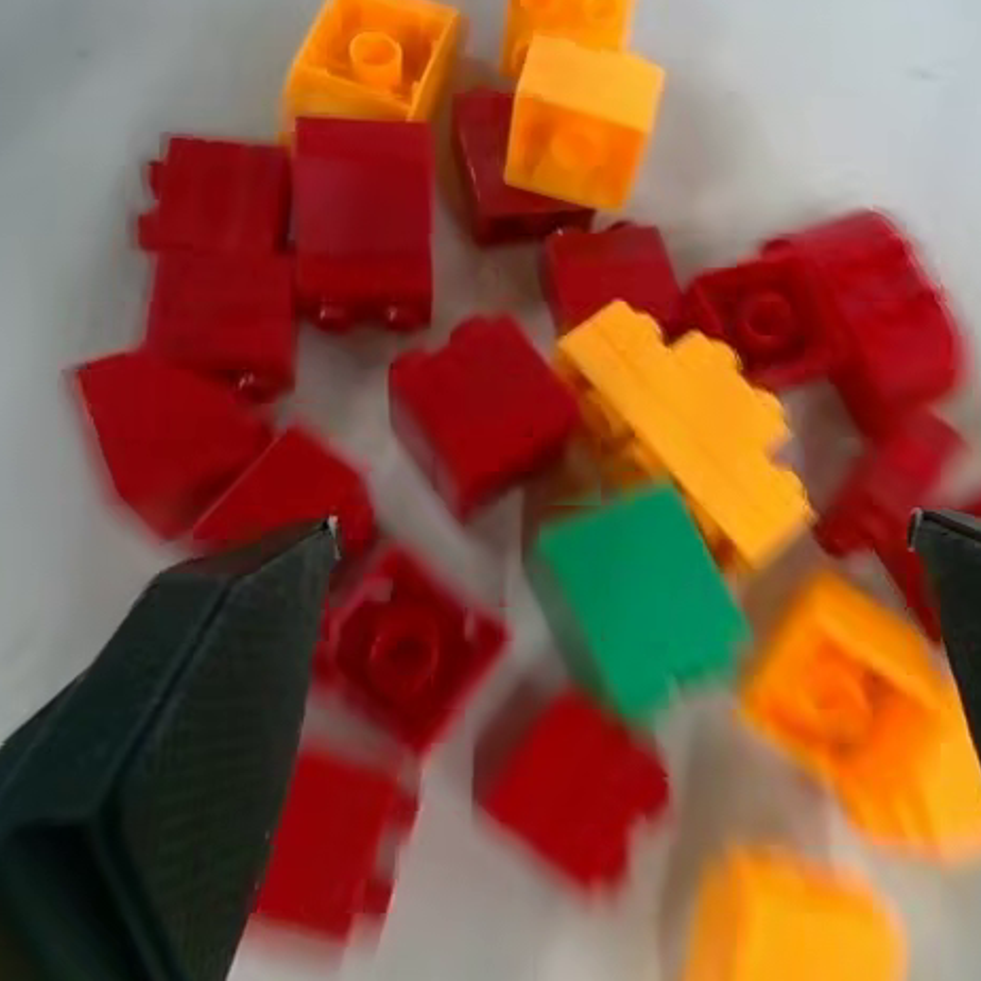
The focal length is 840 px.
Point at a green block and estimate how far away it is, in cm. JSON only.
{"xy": [646, 618], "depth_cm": 14.8}
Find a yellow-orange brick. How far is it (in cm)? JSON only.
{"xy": [584, 115], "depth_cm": 17.2}
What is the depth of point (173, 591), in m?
0.073
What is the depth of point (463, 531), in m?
0.175
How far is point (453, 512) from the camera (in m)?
0.172
